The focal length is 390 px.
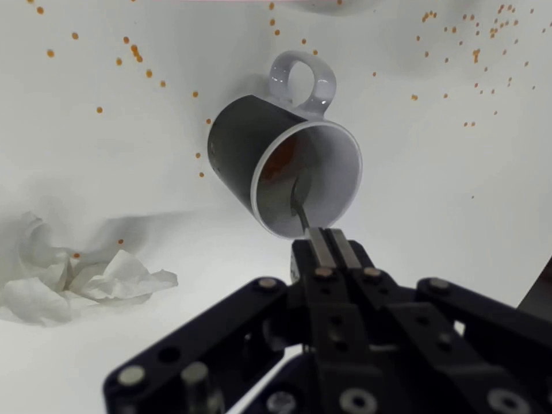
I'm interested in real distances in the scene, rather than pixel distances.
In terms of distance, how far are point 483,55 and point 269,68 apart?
0.253 meters

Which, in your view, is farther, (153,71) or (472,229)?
(472,229)

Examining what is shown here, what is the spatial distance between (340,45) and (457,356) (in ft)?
1.034

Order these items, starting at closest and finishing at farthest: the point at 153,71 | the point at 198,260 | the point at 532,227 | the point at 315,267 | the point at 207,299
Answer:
the point at 315,267 < the point at 153,71 < the point at 198,260 < the point at 207,299 < the point at 532,227

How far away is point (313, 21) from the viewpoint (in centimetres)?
32.9

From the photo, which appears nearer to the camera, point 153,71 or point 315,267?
point 315,267

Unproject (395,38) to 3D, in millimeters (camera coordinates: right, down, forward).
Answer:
(109, -156, 373)

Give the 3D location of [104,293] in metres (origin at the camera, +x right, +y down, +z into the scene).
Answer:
(-0.144, 0.072, 0.320)

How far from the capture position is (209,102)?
0.316m

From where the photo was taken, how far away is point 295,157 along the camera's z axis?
1.078 feet

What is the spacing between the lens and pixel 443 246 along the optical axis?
0.557 m

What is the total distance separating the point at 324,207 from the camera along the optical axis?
0.992ft

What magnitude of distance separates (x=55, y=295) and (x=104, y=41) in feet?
0.611

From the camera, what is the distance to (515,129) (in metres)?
0.515

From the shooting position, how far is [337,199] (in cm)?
29.9

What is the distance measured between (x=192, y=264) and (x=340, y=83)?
22.1 cm

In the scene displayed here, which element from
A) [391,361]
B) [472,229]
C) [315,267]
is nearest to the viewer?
[391,361]

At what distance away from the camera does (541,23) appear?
45.3 cm

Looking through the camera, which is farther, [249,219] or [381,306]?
[249,219]

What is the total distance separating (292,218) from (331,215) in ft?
0.097

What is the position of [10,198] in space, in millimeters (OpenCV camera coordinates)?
(-196, -7, 277)

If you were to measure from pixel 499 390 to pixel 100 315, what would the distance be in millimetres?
352

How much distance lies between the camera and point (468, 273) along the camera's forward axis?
0.622 m
